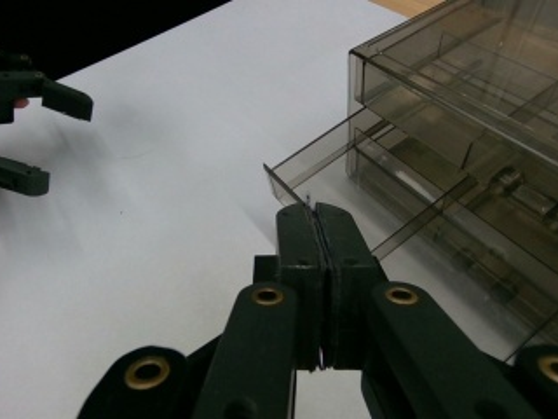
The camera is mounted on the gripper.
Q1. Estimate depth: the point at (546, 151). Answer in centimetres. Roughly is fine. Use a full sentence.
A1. Relative to the camera, the point at (546, 151) sits at a depth of 15 cm.

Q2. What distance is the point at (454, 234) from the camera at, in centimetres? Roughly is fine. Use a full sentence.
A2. The estimated depth of the point at (454, 234) from the camera is 22 cm.

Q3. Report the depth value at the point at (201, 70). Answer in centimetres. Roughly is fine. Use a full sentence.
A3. The point at (201, 70) is at a depth of 41 cm.

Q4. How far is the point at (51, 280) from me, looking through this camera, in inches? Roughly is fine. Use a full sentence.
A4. The point at (51, 280) appears at a camera distance of 11 in.

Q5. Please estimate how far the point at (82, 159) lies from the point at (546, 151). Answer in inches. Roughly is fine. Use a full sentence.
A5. The estimated distance from the point at (546, 151) to the point at (82, 159) is 14 in.

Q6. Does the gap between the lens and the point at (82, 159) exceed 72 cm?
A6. No

